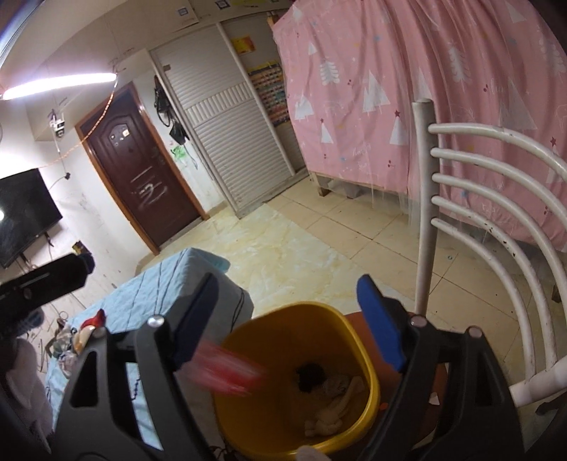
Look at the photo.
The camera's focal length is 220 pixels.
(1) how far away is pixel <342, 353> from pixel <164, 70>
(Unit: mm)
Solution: Approximately 2309 mm.
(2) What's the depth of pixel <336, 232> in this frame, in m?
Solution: Pixel <336, 232> sits about 1.433 m away.
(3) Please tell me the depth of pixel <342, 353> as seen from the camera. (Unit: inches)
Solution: Approximately 13.5 in.
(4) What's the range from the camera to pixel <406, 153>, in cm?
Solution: It's about 90.3 cm away.
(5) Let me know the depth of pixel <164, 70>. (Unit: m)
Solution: Pixel <164, 70> sits about 1.395 m away.
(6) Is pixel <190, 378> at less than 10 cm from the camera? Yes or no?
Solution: no
